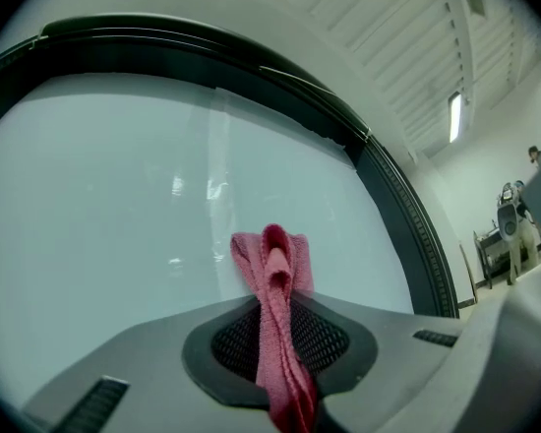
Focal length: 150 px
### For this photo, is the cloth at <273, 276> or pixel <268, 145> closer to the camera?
cloth at <273, 276>

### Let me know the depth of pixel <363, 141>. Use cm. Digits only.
37.7

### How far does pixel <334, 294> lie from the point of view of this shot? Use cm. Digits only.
14.1

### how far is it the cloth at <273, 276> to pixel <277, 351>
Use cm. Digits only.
5.6

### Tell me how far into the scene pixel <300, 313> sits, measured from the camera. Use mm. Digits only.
82

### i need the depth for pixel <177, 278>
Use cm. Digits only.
8.4

